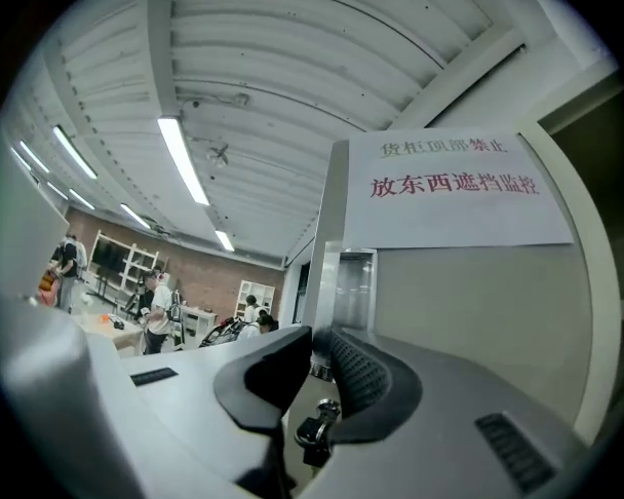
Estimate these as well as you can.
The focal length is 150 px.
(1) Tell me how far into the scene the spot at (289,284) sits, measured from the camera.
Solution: I'd estimate 426.1 centimeters.
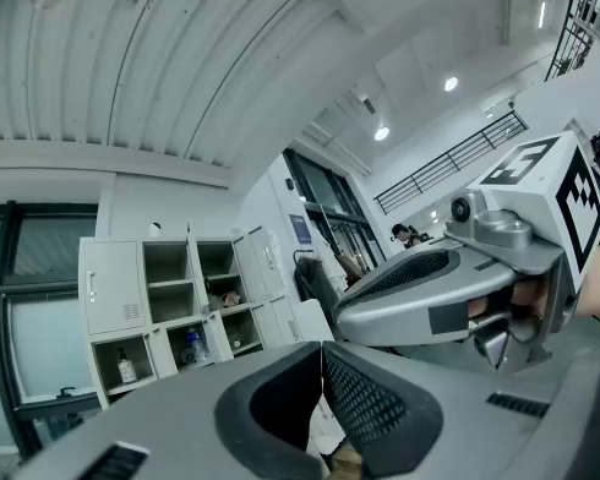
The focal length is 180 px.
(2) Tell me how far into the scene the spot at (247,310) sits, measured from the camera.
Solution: I'd estimate 116.9 centimeters.
